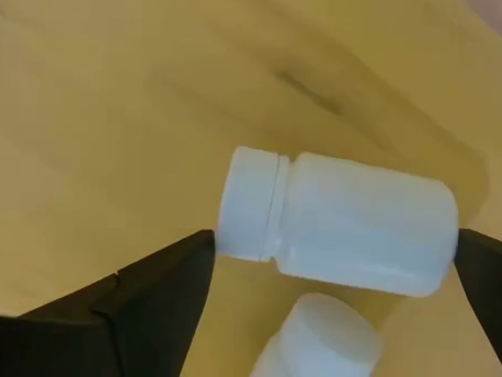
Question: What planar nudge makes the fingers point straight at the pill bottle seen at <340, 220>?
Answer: Translate 0.000 metres right and 0.010 metres up.

